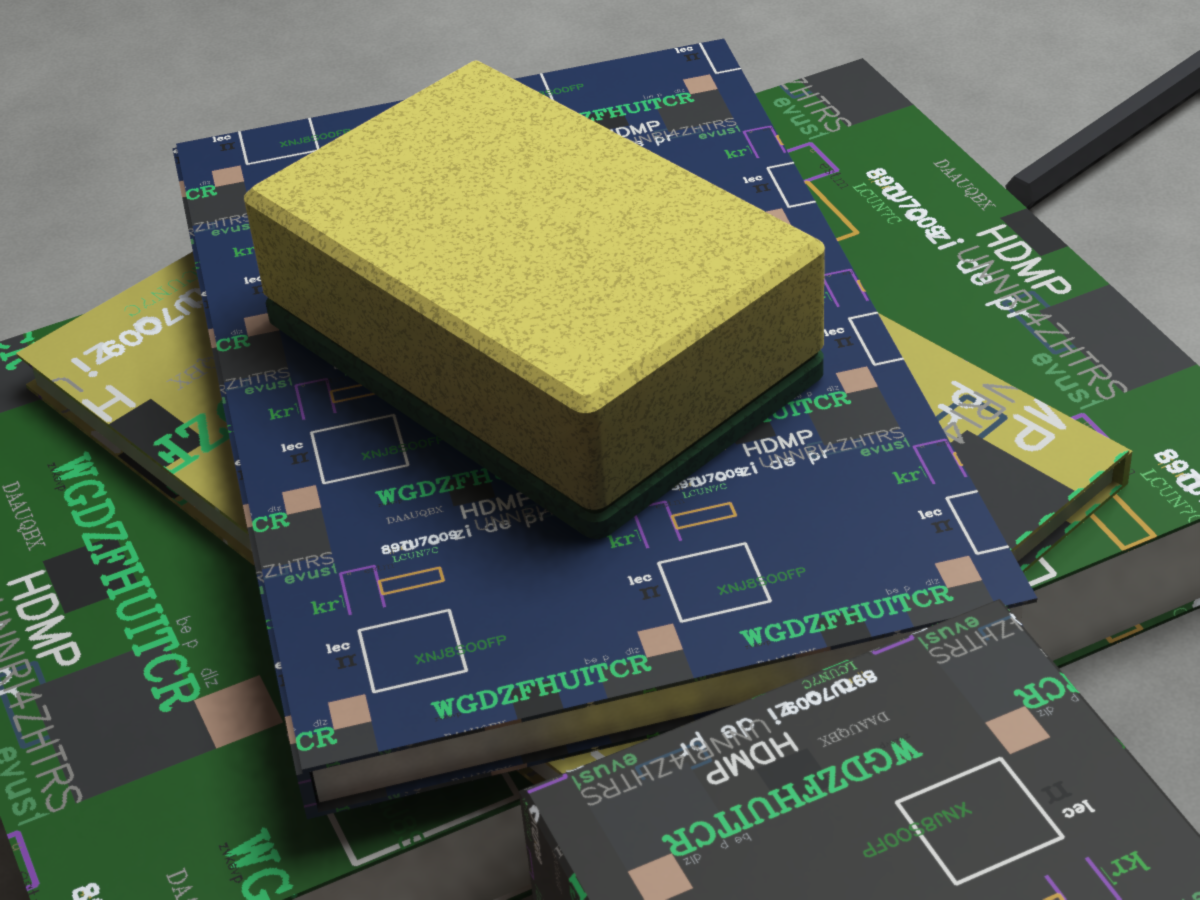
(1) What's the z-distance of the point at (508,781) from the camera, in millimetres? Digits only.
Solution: 377
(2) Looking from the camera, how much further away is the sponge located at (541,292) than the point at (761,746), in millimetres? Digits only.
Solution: 101
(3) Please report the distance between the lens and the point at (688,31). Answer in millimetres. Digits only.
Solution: 592
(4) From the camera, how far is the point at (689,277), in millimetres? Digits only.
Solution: 388
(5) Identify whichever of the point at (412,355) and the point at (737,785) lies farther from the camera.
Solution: point at (412,355)
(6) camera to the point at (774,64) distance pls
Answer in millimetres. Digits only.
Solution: 578
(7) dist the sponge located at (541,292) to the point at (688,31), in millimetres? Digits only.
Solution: 224
